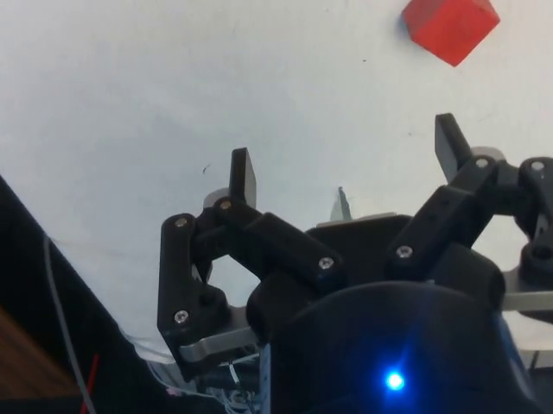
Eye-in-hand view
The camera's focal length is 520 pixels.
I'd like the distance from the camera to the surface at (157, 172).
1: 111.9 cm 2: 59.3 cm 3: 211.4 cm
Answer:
2
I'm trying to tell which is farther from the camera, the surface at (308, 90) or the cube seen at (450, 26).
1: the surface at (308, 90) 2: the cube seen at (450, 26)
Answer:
1
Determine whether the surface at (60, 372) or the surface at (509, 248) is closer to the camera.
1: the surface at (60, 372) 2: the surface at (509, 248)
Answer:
2
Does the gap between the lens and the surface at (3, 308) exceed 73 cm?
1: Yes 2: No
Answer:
1
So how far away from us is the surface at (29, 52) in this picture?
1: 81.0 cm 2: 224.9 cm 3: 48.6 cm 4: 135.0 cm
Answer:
3
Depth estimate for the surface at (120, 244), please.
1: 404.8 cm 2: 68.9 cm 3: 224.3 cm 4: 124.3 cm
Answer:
2
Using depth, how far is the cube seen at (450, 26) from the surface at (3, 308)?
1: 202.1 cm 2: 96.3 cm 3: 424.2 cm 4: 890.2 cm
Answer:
2
